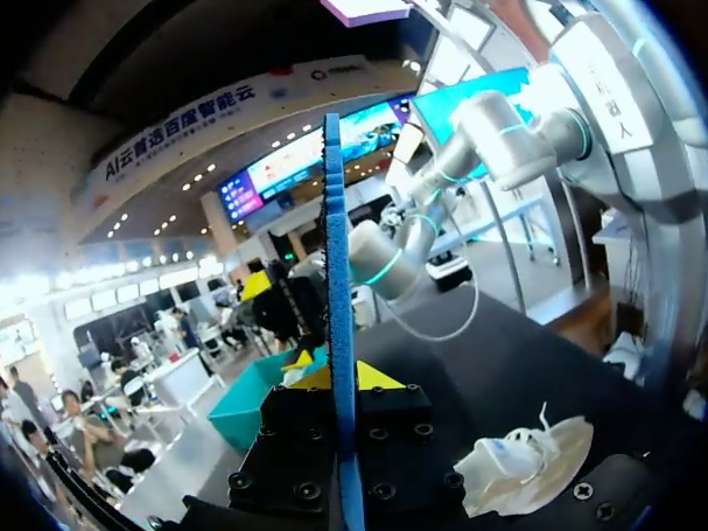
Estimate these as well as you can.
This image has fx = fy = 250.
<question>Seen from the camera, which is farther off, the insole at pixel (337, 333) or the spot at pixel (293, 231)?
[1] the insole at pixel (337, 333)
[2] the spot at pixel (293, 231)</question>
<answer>2</answer>
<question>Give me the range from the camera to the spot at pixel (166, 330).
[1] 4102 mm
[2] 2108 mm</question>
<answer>1</answer>
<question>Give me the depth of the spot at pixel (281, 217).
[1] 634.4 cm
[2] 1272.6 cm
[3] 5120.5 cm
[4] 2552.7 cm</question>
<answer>1</answer>
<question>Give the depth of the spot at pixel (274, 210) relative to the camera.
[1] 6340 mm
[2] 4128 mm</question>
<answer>1</answer>
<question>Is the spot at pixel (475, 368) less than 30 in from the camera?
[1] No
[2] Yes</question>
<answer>2</answer>
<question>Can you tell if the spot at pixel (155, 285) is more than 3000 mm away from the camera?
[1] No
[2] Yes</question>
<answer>2</answer>
